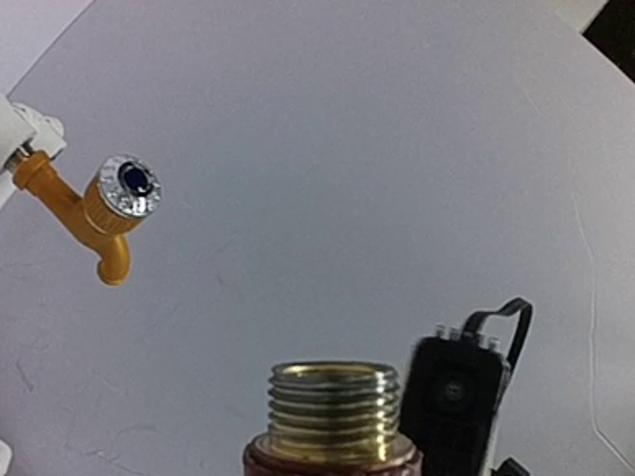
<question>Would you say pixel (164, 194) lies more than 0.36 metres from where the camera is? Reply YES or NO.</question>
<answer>YES</answer>
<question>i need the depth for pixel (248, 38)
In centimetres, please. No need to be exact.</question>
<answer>about 72 centimetres</answer>
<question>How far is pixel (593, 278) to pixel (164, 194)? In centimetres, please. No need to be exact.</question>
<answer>about 55 centimetres</answer>
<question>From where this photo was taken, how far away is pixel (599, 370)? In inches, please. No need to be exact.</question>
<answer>about 25 inches</answer>
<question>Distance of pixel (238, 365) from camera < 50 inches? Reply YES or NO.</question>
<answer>YES</answer>
